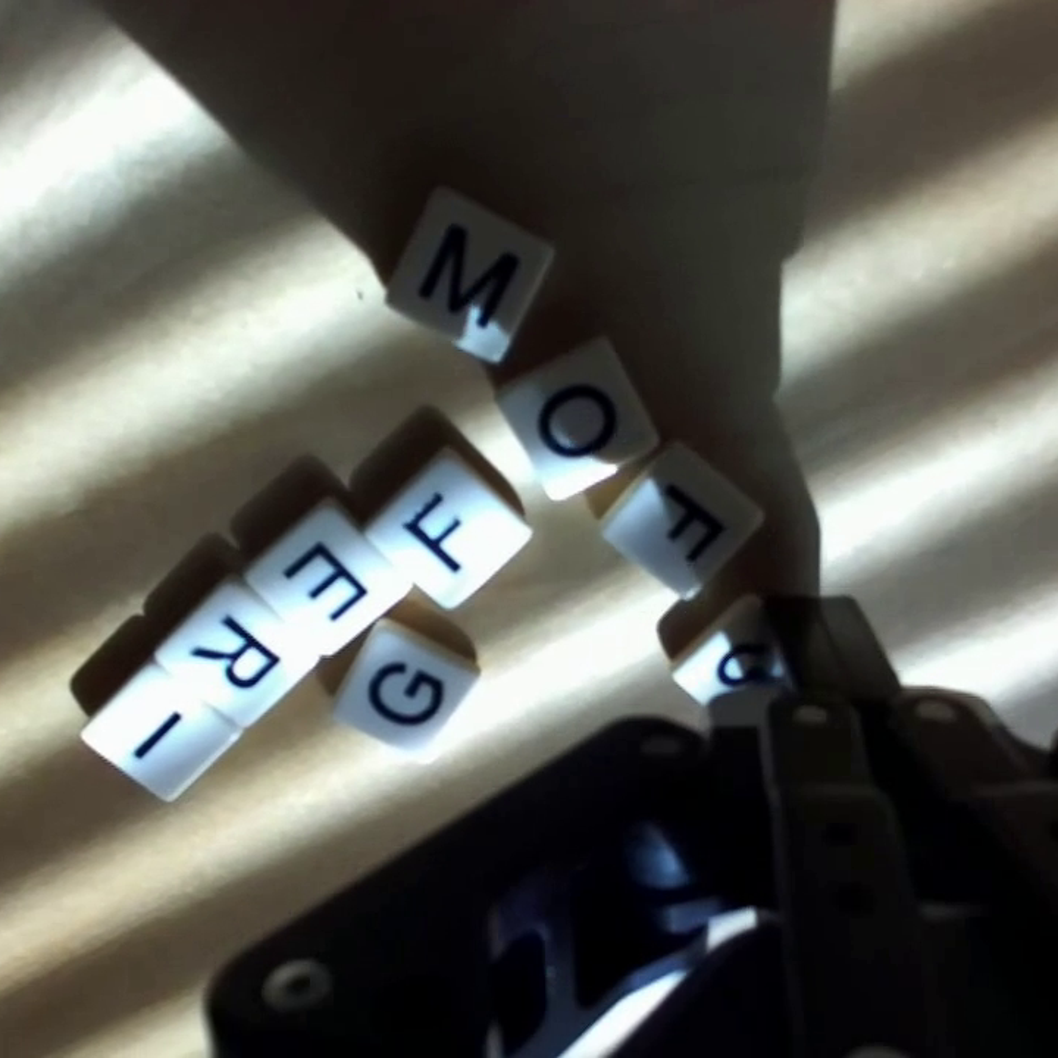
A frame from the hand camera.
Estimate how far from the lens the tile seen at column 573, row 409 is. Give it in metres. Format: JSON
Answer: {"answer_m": 0.157}
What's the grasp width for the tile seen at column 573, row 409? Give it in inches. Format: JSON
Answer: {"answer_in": 0.7}
